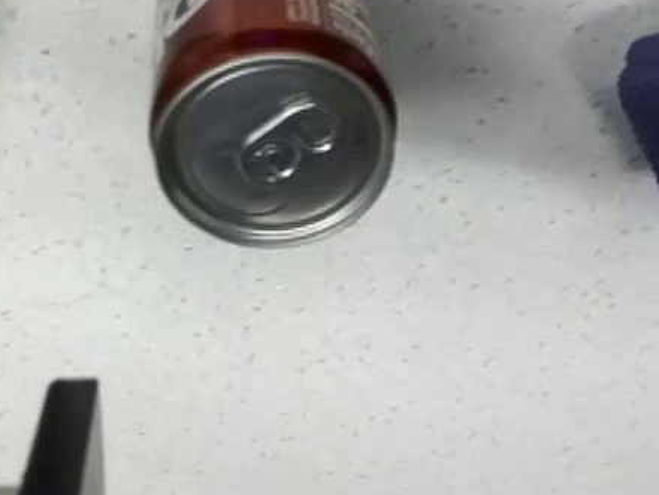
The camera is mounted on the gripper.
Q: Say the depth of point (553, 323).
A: Roughly 43.5 cm
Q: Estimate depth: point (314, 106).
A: Roughly 23.8 cm
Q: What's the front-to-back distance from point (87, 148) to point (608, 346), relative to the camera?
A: Roughly 8.1 cm
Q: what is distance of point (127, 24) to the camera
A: Roughly 33.4 cm
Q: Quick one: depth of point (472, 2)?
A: Roughly 33.8 cm
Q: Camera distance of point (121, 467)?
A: Roughly 47.8 cm
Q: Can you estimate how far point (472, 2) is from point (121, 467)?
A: Roughly 25.8 cm
